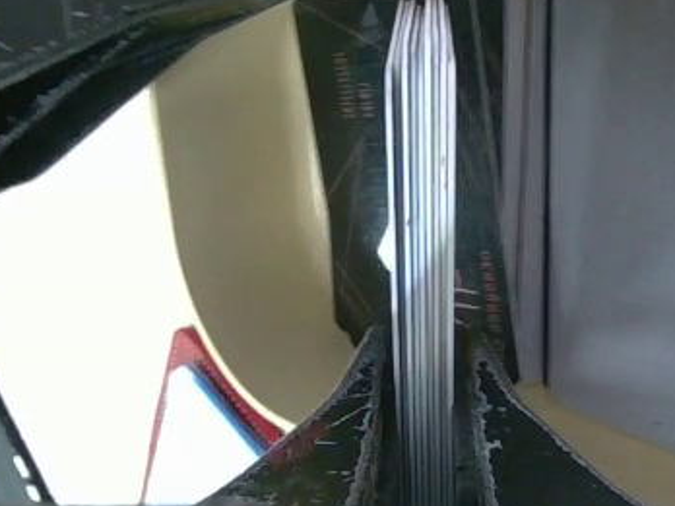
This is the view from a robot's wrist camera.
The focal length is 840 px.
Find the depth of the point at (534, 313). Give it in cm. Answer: Its depth is about 17.6 centimetres.
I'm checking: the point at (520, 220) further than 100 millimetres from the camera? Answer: Yes
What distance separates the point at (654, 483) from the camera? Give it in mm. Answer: Maybe 156 millimetres.
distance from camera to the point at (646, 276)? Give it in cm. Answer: Looks like 15.6 centimetres.
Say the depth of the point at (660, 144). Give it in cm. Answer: Approximately 14.5 centimetres.
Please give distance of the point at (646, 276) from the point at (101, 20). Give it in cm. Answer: That's roughly 10.6 centimetres.
